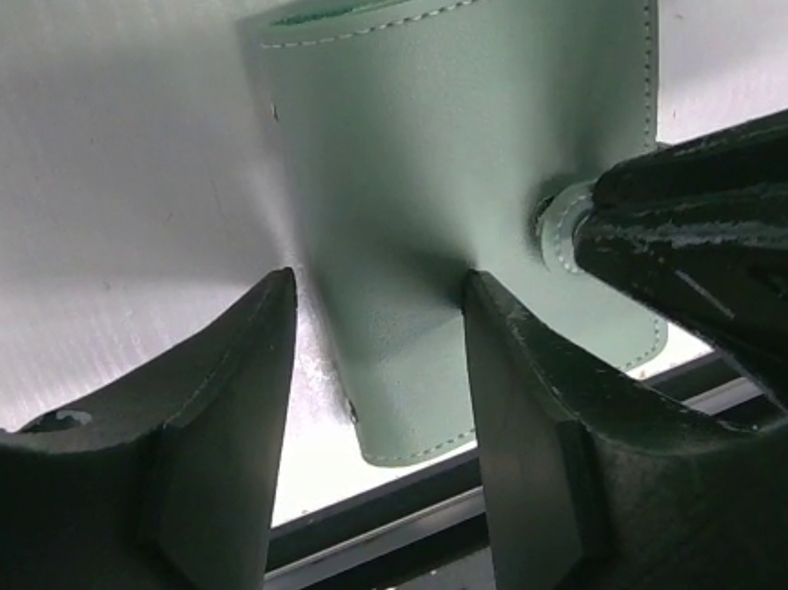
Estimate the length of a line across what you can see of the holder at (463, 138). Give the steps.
Physical span ~ 8.2 cm
Edge pixels: (297, 246), (654, 147)
Span in pixels = sqrt((654 - 297)**2 + (246 - 147)**2) = 370 px
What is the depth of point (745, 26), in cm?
16.2
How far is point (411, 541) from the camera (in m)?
0.213
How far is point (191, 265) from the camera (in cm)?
14.8
